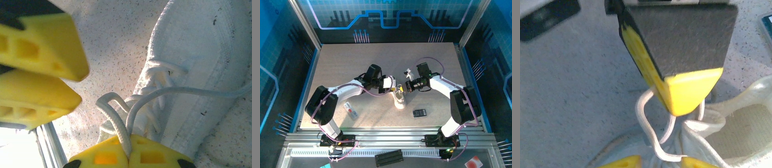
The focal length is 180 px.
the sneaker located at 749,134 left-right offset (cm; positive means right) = 9.5
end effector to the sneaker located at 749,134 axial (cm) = 8.7
